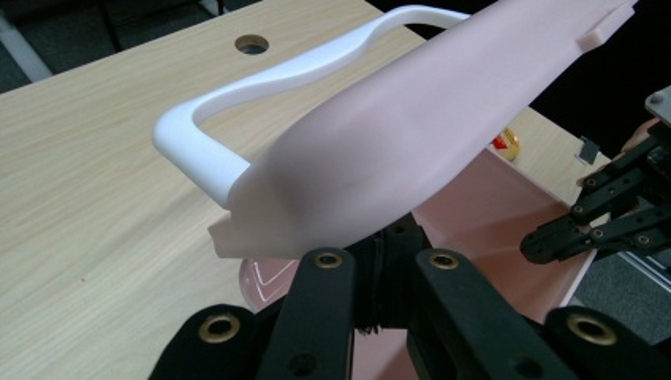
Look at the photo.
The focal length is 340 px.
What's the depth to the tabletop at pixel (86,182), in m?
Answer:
The depth is 0.346 metres.
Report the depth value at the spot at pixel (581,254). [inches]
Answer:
The depth is 9.5 inches.
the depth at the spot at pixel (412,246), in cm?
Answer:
That's 8.4 centimetres.
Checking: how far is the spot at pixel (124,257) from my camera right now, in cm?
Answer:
Close to 31.2 centimetres.
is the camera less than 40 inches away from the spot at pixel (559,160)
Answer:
yes
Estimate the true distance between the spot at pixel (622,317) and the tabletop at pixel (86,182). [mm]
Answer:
I'd say 1392 millimetres.
